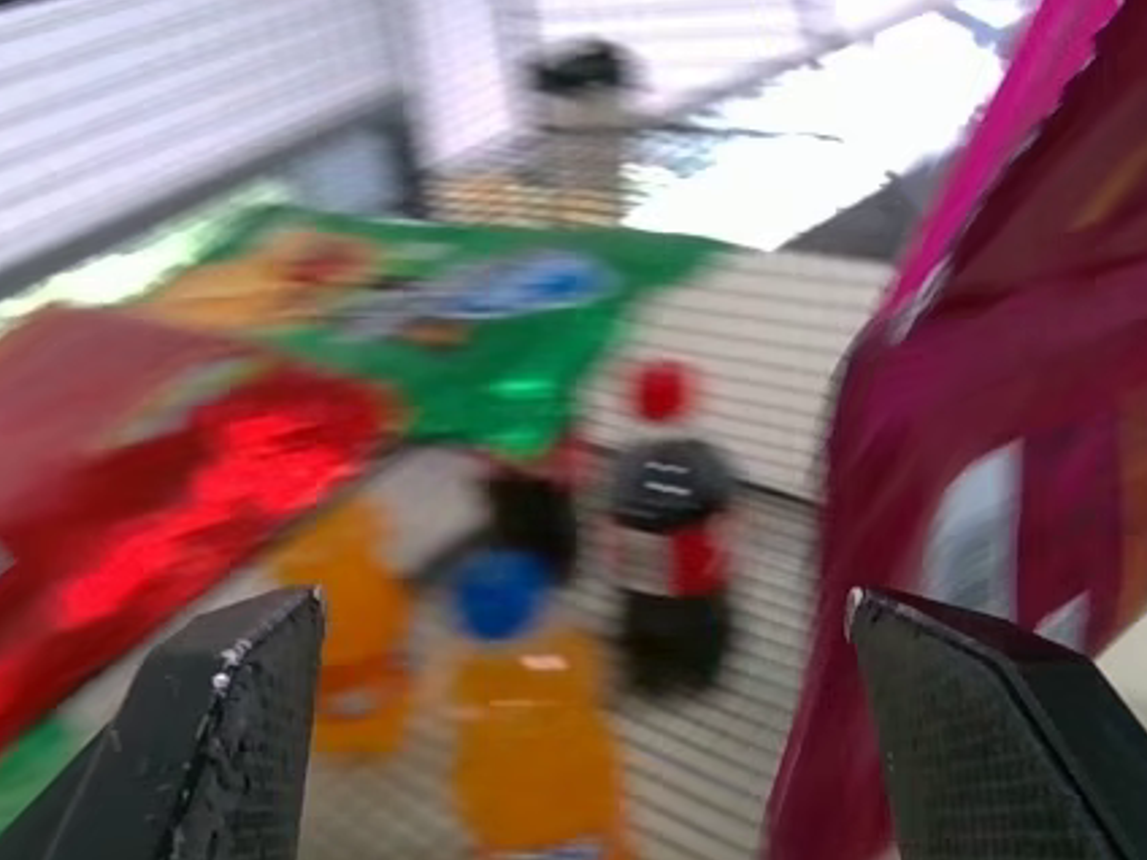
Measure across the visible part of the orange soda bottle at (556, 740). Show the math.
Actual size ≈ 5.3 cm
Opposite edges: (459, 750), (612, 735)
Size in pixels = sqrt((612 - 459)^2 + (750 - 735)^2) = 154 px
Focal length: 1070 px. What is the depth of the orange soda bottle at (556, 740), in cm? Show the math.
Distance from the camera = focal length * actual size / size in pixels = 1070 * 5.3 / 154 = 36.8 cm
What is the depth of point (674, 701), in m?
0.479
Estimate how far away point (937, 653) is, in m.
0.087
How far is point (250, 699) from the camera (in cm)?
7.9
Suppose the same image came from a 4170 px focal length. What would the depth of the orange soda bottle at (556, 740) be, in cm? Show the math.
Distance from the camera = focal length * actual size / size in pixels = 4170 * 5.3 / 154 = 143.5 cm
